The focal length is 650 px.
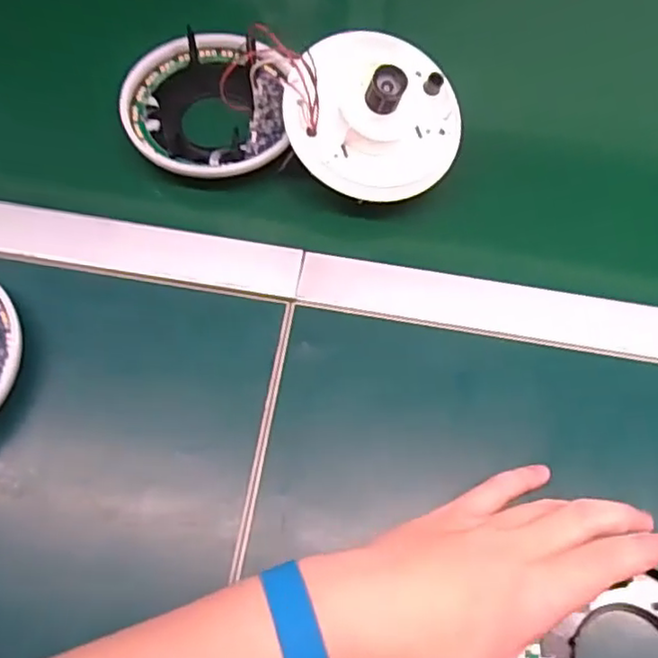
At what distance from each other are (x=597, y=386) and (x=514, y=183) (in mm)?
383

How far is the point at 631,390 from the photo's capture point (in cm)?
41.6

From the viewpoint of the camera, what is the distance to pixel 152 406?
403 millimetres

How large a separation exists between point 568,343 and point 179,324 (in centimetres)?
25.3

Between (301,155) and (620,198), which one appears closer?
(301,155)

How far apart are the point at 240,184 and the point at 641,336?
0.978ft

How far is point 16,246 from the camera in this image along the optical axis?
0.44 m

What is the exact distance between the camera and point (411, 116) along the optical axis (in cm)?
46.3

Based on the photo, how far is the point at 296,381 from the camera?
409 mm

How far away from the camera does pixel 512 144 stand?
734mm

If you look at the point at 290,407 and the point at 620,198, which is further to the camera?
the point at 620,198

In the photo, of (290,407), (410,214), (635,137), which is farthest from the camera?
(410,214)

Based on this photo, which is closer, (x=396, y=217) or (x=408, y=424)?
(x=408, y=424)

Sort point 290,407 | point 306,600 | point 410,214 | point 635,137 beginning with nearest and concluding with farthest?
point 306,600 → point 290,407 → point 635,137 → point 410,214

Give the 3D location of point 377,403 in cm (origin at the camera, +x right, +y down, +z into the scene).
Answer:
(3.1, 4.7, 41.4)

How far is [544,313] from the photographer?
43.4 cm

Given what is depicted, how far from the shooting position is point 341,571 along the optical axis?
12.56 inches

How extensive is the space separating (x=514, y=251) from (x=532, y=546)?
48.4cm

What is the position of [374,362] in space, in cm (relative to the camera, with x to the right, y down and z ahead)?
(2.9, 2.2, 42.2)

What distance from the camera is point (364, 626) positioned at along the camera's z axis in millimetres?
300

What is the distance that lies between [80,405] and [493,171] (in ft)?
1.76

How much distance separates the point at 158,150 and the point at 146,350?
15.0cm

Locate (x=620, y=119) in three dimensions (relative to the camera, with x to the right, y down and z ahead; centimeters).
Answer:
(30.7, -22.1, 68.4)
